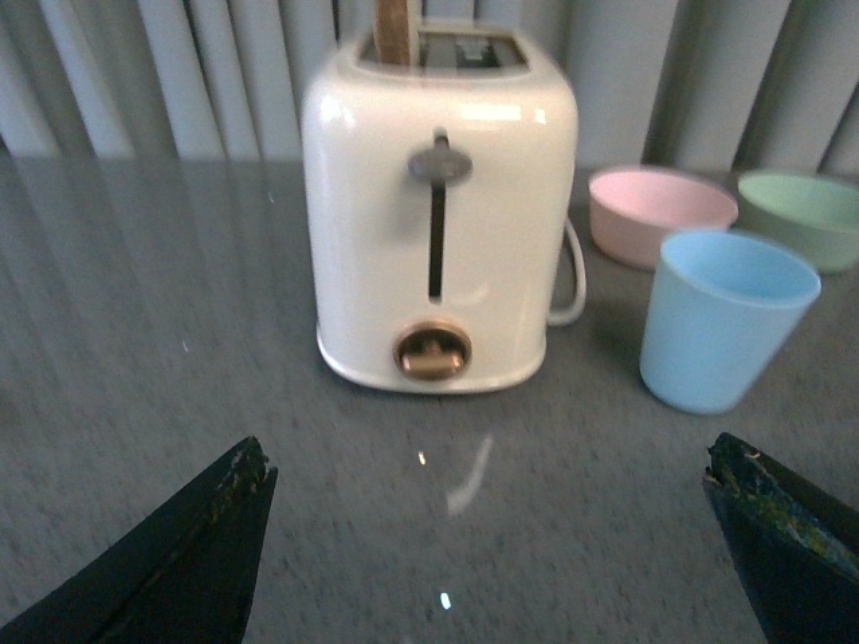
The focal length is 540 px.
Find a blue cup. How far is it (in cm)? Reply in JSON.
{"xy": [695, 336], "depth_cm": 26.5}
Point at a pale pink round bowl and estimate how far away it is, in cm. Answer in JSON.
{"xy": [642, 204], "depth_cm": 48.6}
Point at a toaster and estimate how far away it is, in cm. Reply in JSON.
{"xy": [439, 160], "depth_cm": 18.8}
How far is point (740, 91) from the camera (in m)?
0.565
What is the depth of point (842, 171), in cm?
64.1
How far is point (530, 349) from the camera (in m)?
0.280
